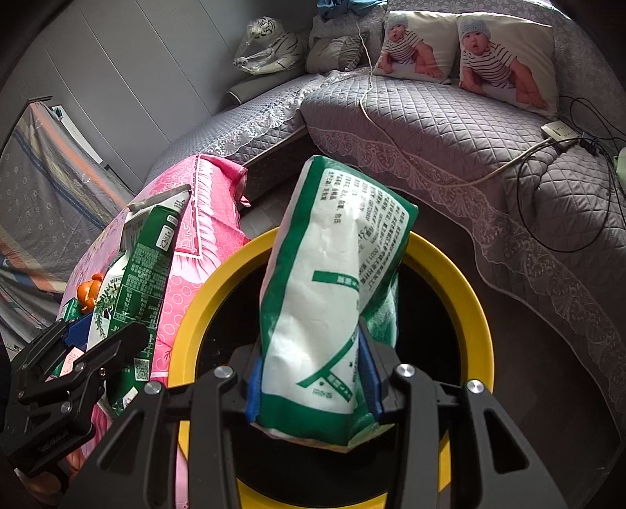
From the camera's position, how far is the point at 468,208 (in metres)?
0.453

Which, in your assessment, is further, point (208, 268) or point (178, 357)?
point (208, 268)

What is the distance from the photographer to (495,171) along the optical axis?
1.082ft

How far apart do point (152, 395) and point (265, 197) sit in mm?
1280

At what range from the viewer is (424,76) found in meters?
0.621

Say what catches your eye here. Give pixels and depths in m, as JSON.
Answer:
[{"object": "yellow-rimmed bin", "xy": [463, 284], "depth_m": 0.141}, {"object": "green-white pouch", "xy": [329, 289], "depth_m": 0.099}]

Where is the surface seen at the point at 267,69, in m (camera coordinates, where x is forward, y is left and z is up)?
(1.253, 0.319, 1.390)

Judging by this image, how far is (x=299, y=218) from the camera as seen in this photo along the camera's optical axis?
12.0 cm

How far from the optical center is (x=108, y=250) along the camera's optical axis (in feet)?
1.322

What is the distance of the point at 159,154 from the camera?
1500 mm

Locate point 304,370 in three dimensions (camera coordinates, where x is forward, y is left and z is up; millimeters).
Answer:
(86, 3, -40)

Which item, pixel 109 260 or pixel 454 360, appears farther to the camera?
pixel 109 260

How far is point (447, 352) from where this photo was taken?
0.146 metres

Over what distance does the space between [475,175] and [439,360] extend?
16.36 inches

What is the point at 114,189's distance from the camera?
113.2cm

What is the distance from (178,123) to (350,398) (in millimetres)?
2091

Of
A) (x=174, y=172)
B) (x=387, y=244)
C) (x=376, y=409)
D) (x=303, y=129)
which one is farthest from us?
(x=303, y=129)

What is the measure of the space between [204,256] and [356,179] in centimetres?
29.5
